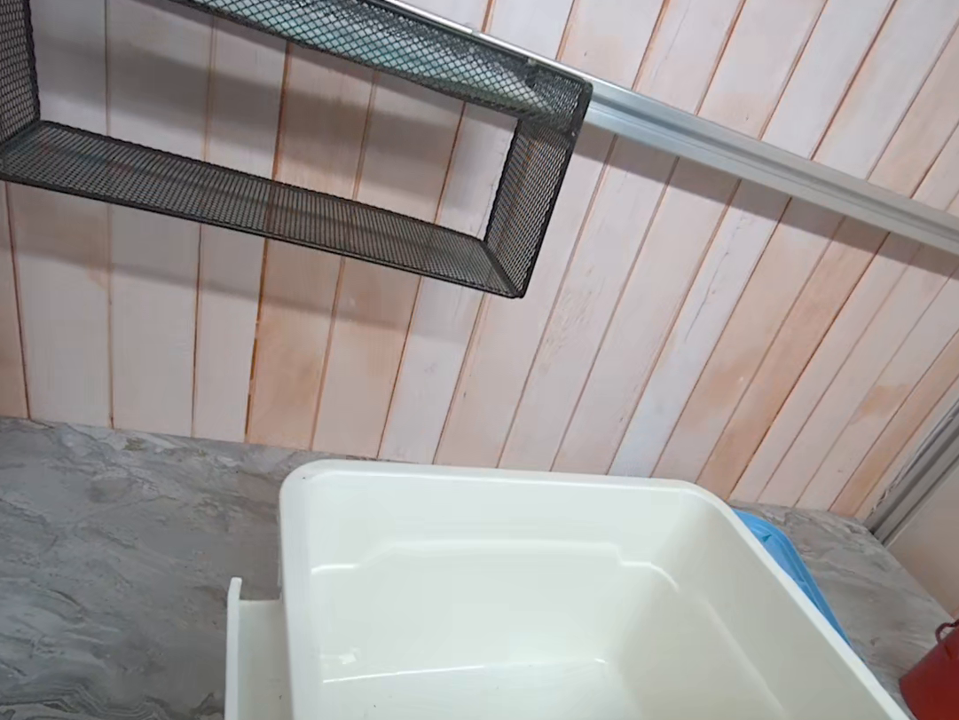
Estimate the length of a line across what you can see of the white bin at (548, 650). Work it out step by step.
Actual span ≈ 35.3 cm
Edges: (227, 711), (892, 700)
Span in the image = √((892 − 227)² + (711 − 700)²) = 665 px
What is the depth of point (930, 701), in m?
0.58
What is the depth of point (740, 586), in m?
0.42
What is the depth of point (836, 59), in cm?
53.7
